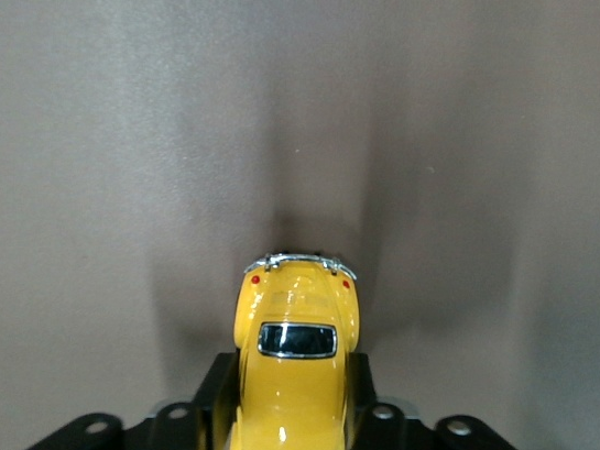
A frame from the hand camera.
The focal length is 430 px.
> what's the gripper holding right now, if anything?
a yellow toy car
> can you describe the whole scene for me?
a yellow toy car with a dark window and a shiny silver bumper sits between two black gripper fingers at the bottom of the view. behind it is a plain grey surface with soft shadows and a few lighter patches. nothing else is around.
> I need the actual distance from the point at column 105, row 195 to the tiny bright-yellow beetle-shaped toy car at column 293, row 371, not the on-screen one. Measure in inches. Just the number.
3.5
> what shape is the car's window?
it's roughly a rectangle with rounded corners.
